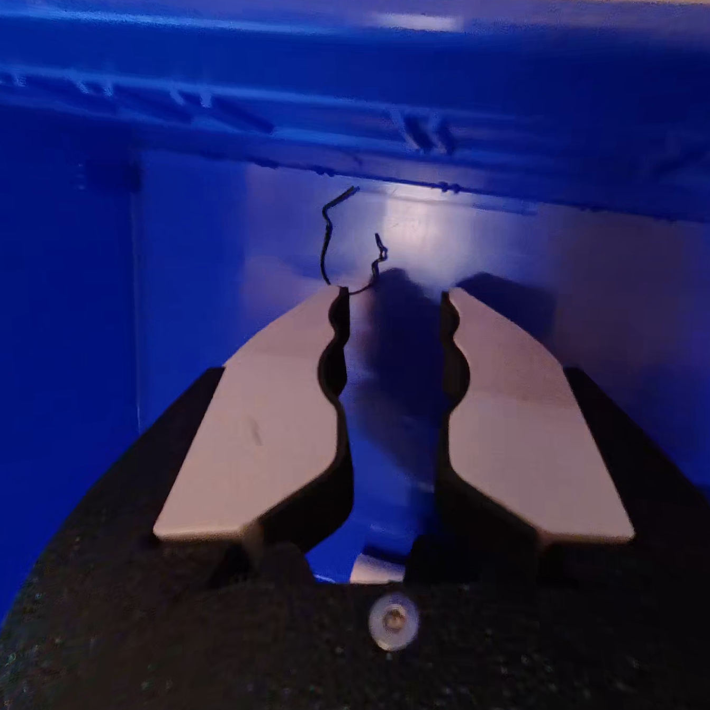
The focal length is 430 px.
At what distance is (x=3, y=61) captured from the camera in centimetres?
9.0

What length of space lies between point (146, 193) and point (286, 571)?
17.2cm

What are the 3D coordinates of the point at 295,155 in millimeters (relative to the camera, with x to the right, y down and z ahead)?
(-19, -66, 139)

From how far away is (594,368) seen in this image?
0.146 metres

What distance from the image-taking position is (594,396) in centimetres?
8.2

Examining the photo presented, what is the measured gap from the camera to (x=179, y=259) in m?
0.187

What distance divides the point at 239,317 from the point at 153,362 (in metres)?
0.051

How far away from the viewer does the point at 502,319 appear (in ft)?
0.346

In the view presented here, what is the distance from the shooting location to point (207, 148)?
157mm

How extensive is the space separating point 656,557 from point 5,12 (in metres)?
0.121

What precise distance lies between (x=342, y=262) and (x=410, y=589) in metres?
0.130

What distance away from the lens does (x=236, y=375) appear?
94 millimetres

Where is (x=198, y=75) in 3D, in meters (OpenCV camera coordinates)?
(-0.027, -0.050, 0.075)

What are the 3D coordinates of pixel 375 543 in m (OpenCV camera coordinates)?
(0.011, 0.084, 0.198)

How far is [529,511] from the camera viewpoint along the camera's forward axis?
0.064 metres

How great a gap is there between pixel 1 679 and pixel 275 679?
0.104 ft

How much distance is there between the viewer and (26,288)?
15.8 centimetres
